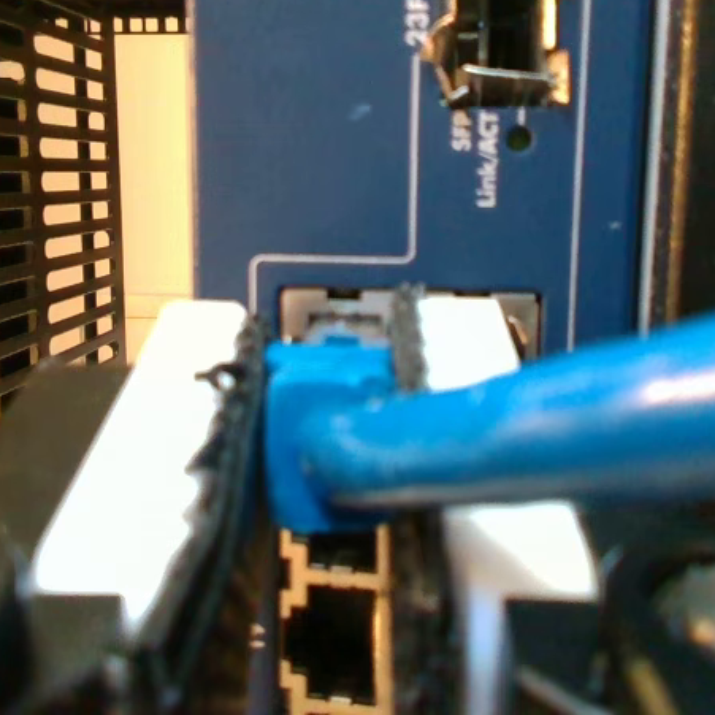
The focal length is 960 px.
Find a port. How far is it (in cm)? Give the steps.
Pixel: (493, 49)
Opposite edges: (432, 31), (557, 31)
Apparent size = 557 - 432 = 125 px
True size ≈ 1.2 cm
Distance = focal length · true size / apparent size = 960 · 1.2 / 125 = 9.2 cm
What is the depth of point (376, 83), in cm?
9.3
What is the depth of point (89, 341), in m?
0.472
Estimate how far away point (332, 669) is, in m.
0.102
